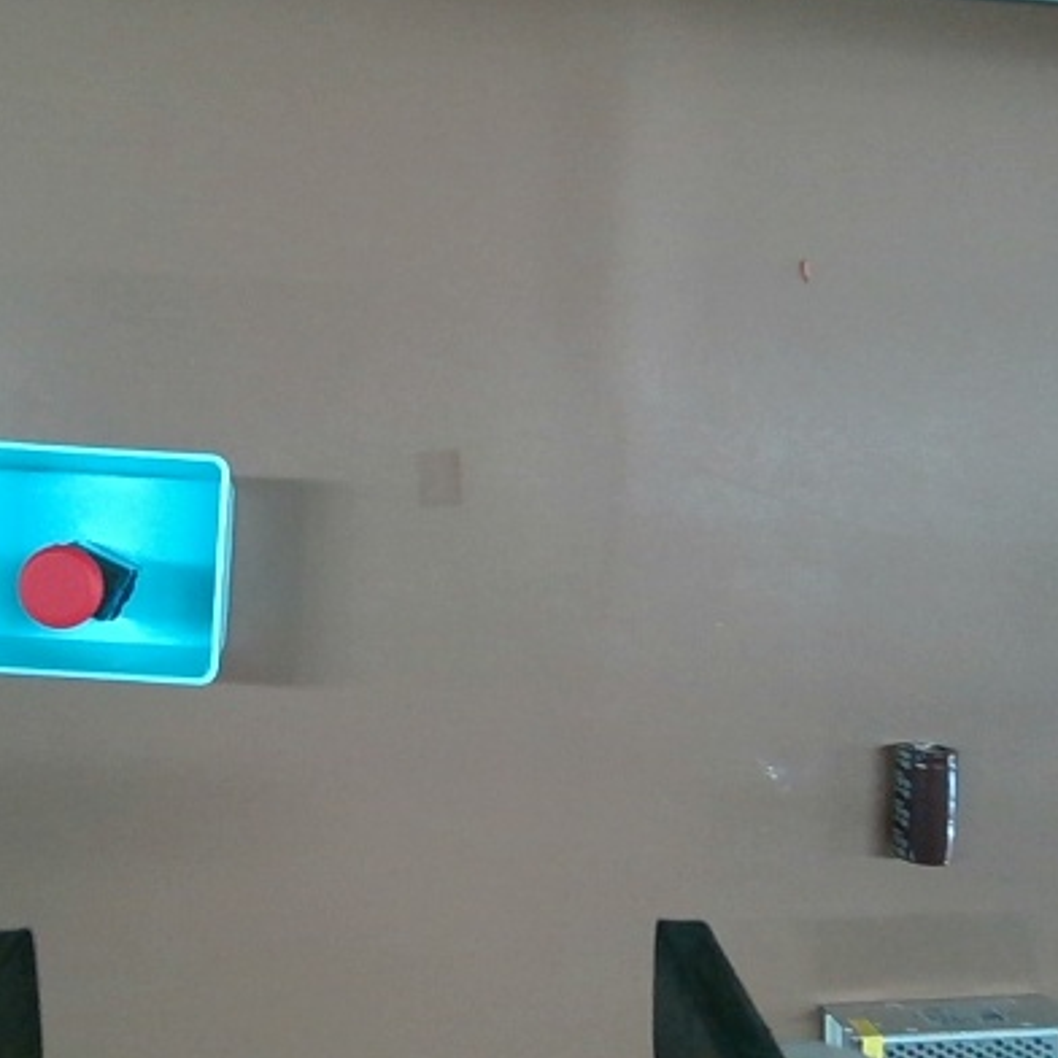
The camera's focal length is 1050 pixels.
Do you know how wide the red button is? [centimeters] Answer in a sentence. It measures about 3.8 cm.
